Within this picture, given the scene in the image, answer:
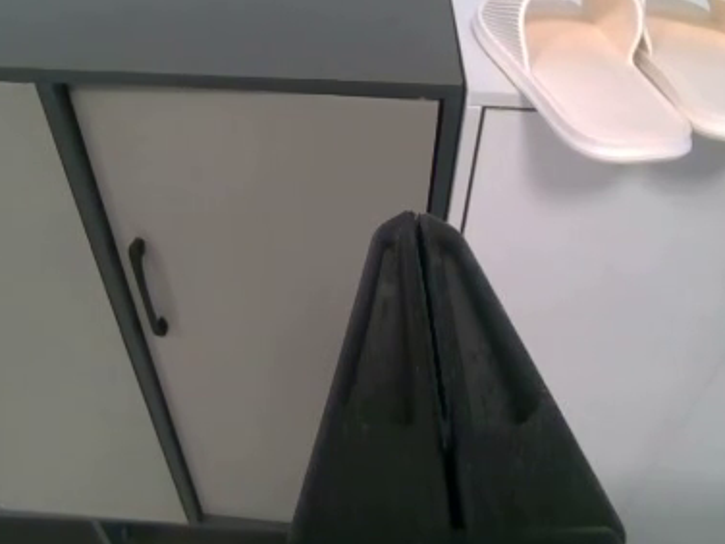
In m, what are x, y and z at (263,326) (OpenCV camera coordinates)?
(-0.077, 0.042, 0.490)

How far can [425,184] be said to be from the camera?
0.38 m

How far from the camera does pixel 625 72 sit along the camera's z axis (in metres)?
0.32

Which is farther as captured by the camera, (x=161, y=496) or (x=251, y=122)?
(x=161, y=496)

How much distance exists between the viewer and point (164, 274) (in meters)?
0.45

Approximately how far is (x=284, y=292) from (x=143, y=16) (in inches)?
8.02

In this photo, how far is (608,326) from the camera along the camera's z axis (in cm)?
46.6

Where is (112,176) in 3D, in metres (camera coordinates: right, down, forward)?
(-0.155, -0.060, 0.391)

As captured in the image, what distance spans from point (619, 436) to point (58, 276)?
1.624ft

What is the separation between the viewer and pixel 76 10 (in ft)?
1.28

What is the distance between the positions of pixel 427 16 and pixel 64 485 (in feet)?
1.99

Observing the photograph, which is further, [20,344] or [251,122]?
[20,344]

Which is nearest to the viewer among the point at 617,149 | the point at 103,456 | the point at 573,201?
the point at 617,149

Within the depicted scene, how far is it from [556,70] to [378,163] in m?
0.11

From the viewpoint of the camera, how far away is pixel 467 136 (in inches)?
13.91

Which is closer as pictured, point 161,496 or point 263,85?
point 263,85

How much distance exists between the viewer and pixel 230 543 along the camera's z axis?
789mm

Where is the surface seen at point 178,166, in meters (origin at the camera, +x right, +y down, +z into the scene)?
(-0.112, -0.064, 0.384)

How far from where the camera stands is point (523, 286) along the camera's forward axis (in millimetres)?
438

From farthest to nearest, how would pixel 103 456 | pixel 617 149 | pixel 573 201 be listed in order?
pixel 103 456, pixel 573 201, pixel 617 149

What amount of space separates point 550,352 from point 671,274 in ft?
0.36

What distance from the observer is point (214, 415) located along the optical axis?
58.3 cm

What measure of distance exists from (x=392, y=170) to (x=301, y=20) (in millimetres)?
111
